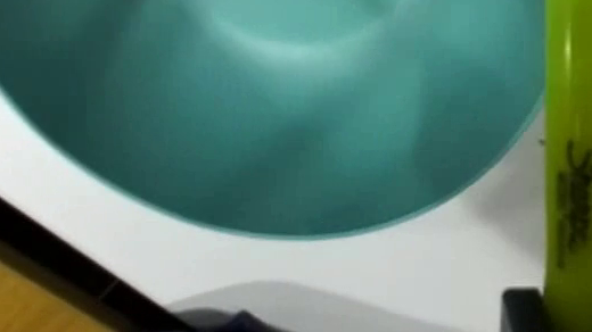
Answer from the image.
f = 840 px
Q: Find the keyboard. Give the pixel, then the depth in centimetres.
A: I don't see the keyboard anywhere in the frame.
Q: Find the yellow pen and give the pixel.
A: (582, 33)
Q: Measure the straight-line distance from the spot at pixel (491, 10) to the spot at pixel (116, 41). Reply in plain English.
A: The vector from the spot at pixel (491, 10) to the spot at pixel (116, 41) has a length of 12.4 centimetres.
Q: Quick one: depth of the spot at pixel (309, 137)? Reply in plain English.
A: The camera depth at the spot at pixel (309, 137) is 30.7 centimetres.
